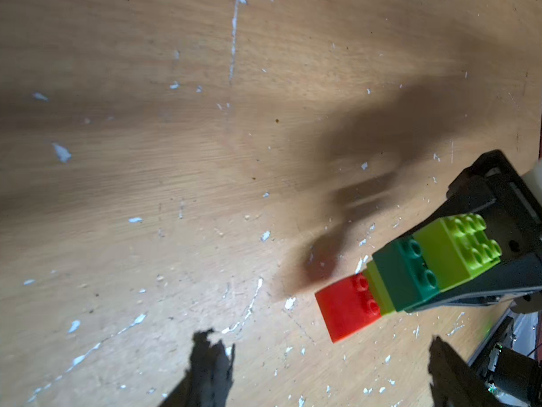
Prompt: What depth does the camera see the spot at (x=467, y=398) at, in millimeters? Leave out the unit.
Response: 65

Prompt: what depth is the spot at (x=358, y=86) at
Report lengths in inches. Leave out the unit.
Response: 9.0

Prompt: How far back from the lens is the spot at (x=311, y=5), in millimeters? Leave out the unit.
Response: 194

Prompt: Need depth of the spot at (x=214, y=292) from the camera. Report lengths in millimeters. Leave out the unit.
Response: 189

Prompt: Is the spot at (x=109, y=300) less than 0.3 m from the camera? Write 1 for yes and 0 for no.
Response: 1

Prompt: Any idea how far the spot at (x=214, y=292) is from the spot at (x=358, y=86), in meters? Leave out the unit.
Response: 0.177

